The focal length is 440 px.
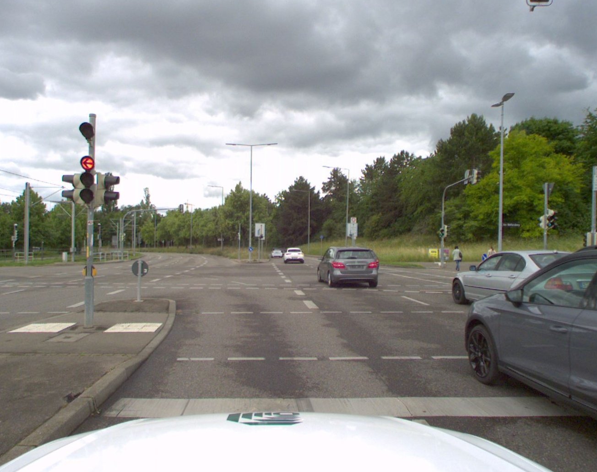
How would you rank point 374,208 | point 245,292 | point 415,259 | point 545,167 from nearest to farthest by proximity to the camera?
1. point 245,292
2. point 415,259
3. point 545,167
4. point 374,208

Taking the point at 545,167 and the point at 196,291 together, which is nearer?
the point at 196,291

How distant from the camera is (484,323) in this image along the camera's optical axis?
5046 mm

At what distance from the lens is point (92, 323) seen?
7.86 m

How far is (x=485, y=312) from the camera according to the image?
498cm

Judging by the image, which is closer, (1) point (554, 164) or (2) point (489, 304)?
(2) point (489, 304)

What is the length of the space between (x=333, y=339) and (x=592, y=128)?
61.1m

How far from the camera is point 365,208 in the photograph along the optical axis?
81.1m

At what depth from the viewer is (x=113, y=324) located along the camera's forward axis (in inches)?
320

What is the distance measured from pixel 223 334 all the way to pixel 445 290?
9816mm

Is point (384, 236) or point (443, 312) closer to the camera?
point (443, 312)

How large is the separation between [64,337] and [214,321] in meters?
2.85

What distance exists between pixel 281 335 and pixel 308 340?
0.64m

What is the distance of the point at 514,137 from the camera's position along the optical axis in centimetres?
4969

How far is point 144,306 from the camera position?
10229 millimetres

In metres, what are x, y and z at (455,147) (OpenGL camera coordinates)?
(18.07, 10.22, -54.35)

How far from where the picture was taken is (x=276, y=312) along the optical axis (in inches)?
399

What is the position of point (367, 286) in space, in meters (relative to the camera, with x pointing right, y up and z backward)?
(2.52, -1.88, -17.01)

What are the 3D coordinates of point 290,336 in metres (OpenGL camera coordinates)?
(-0.18, -1.65, -7.36)

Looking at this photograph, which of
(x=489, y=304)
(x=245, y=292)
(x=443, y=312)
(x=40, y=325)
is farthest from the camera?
(x=245, y=292)

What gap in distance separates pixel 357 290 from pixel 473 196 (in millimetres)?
41384

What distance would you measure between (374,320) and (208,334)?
3508 mm

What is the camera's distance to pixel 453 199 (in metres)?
51.7
